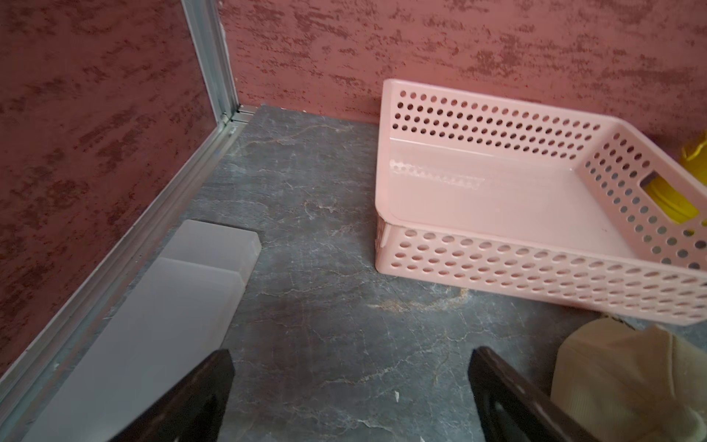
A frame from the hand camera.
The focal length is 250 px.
three-part end effector move to the tan cap at column 630, row 382: Right: 16.0 cm, then down: 5.4 cm, then forward: 2.5 cm
the translucent box at column 160, row 306 left-right relation to gripper: Left
remaining stroke from the gripper tips to the translucent box at column 160, row 306: 7.4 cm
